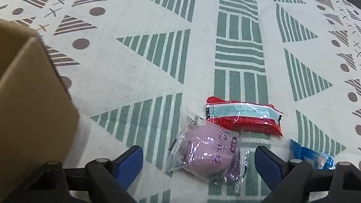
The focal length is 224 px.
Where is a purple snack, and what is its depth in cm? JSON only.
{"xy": [209, 155], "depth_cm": 15.4}
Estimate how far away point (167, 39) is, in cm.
22.1
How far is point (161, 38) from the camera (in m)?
0.219
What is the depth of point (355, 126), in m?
0.226
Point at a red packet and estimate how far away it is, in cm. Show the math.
Location: (244, 116)
Edges: (242, 131), (246, 103)
Size in pixels = sqrt((246 - 242)^2 + (131 - 103)^2) = 28 px
Actual size: about 2.5 cm
Distance from the camera = focal length * actual size / size in pixels = 224 * 2.5 / 28 = 20.0 cm
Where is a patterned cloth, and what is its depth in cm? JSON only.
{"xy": [147, 21], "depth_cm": 22.6}
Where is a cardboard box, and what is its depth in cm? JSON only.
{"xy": [21, 106], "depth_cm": 7.3}
